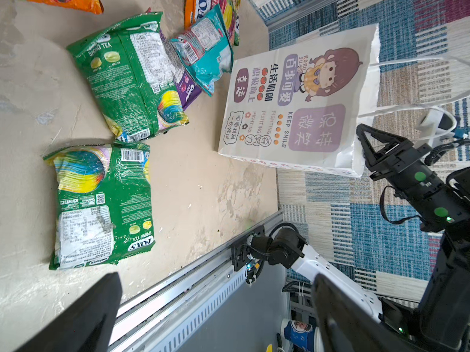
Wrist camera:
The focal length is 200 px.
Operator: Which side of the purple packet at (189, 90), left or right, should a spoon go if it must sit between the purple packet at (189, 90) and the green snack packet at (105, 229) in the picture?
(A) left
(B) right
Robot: A
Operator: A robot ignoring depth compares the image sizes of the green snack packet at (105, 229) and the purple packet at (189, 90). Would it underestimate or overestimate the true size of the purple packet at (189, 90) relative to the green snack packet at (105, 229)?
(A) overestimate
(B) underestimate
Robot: B
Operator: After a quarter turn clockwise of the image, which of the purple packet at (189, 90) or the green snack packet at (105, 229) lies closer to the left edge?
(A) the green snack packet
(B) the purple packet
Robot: A
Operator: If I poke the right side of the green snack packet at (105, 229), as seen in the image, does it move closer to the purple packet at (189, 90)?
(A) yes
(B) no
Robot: B
